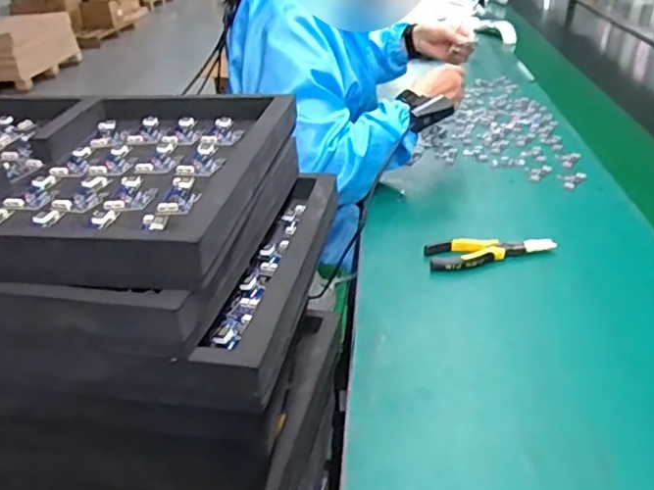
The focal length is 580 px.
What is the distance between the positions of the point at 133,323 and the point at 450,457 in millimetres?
294

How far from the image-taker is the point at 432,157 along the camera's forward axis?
3.378 ft

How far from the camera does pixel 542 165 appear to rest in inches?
38.06

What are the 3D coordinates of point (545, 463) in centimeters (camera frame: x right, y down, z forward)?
(17.8, 17.8, 48.3)

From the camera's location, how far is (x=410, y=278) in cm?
71.3

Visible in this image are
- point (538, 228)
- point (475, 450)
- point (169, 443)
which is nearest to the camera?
point (169, 443)

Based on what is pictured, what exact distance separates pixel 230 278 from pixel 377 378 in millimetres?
218

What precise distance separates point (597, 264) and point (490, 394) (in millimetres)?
268

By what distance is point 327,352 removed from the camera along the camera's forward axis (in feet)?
2.097

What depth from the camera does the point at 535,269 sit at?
71.8 cm

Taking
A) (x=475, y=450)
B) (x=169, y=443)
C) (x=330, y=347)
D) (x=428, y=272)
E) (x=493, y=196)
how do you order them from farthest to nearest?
(x=493, y=196), (x=428, y=272), (x=330, y=347), (x=475, y=450), (x=169, y=443)

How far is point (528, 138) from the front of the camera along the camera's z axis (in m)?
1.063

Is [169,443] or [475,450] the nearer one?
[169,443]

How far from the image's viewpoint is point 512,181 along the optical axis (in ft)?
3.021

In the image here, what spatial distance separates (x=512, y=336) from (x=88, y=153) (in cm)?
46.1

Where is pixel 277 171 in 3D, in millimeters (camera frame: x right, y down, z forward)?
(-44, -65, 519)

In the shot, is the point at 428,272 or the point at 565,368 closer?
the point at 565,368

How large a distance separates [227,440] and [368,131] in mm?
560

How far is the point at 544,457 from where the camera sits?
0.488m

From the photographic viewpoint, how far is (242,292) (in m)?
0.445

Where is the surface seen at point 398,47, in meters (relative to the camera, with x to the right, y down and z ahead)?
(0.146, -0.404, 1.200)

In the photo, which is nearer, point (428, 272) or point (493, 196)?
point (428, 272)

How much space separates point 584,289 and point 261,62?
0.550m
